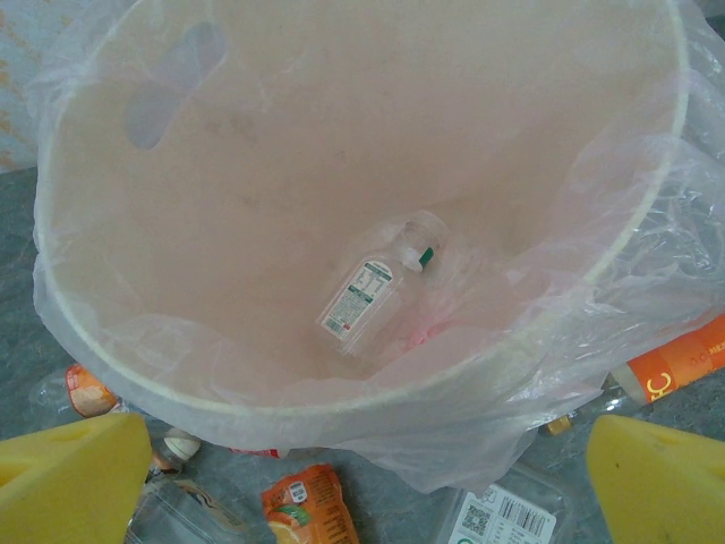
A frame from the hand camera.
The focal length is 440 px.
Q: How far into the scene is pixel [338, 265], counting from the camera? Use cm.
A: Close to 45.4cm.
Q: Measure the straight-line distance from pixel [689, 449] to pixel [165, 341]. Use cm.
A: roughly 14.5cm
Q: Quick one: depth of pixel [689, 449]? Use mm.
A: 75mm, roughly.
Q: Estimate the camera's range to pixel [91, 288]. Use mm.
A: I'd say 175mm.
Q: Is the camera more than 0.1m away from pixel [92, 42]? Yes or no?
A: Yes
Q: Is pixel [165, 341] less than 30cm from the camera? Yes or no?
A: Yes
